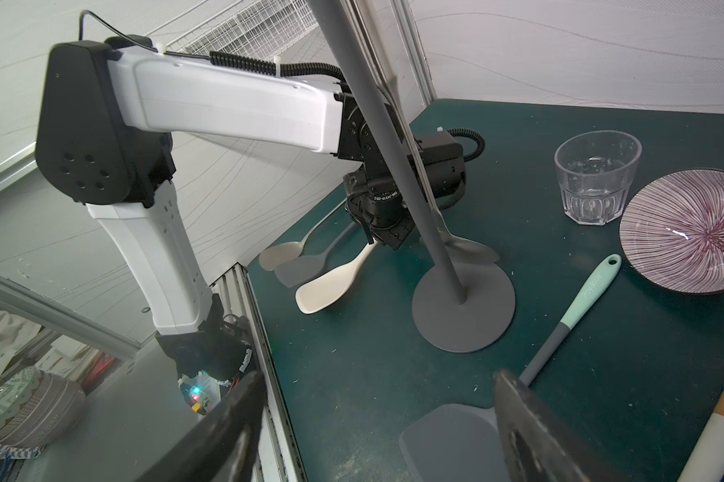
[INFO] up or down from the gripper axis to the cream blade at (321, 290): down
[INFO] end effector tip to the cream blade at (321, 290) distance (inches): 16.2
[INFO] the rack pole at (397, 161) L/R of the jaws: right
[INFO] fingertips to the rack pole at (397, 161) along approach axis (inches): 6.8
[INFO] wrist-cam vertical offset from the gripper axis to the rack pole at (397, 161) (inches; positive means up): 1.2
